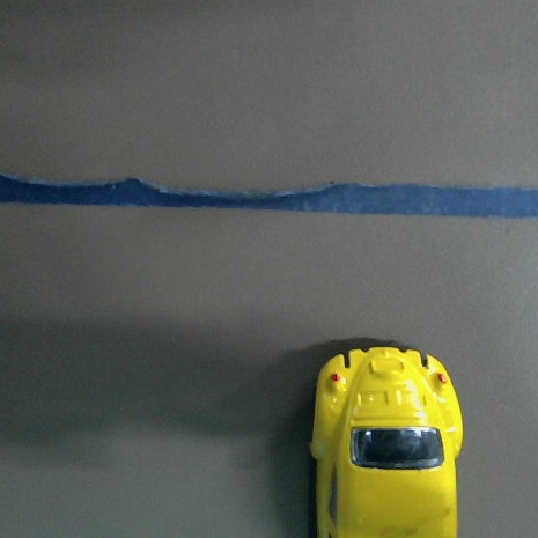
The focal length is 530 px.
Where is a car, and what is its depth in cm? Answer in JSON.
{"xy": [387, 444], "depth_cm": 14.9}
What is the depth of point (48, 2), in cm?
16.1
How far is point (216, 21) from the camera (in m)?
0.162
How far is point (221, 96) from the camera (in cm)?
16.5
